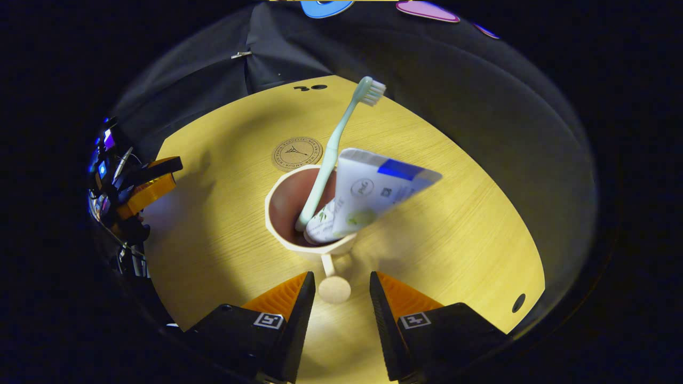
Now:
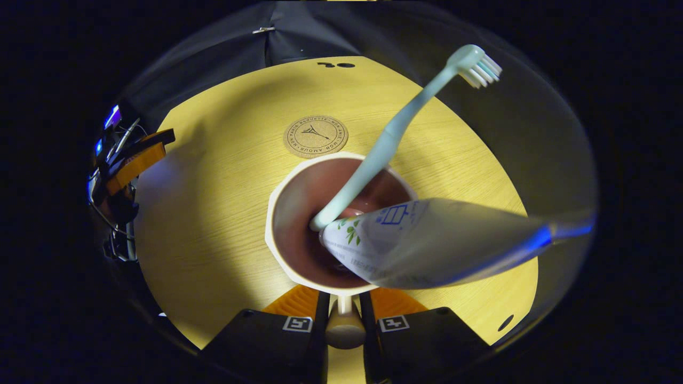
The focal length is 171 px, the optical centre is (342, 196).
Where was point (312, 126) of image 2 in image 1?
[293, 146]
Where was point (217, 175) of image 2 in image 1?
[219, 192]
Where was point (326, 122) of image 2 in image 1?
[304, 141]
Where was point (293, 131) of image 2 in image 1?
[279, 152]
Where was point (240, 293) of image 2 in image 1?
[245, 287]
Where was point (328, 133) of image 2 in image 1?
[306, 150]
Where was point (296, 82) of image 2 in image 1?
[277, 108]
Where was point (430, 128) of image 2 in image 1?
[392, 134]
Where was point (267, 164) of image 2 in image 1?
[260, 180]
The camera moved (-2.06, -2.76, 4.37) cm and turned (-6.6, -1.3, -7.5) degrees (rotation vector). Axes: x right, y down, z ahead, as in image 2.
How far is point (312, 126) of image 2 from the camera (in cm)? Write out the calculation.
Match in image 1: (293, 146)
Lens distortion: too large to triangulate
Depth: about 23.5 cm
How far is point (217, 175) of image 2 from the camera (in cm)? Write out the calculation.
Match in image 1: (219, 192)
Lens distortion: too large to triangulate
Depth: about 19.6 cm
